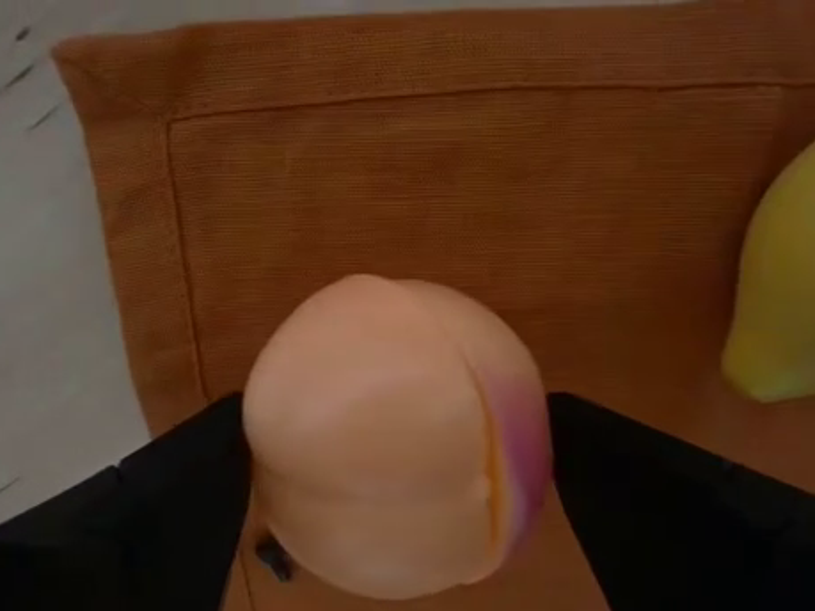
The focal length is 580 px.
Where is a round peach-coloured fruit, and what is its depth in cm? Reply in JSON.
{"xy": [395, 414], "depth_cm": 8.3}
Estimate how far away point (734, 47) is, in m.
0.10
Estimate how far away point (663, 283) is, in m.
0.11
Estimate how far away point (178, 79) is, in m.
0.10
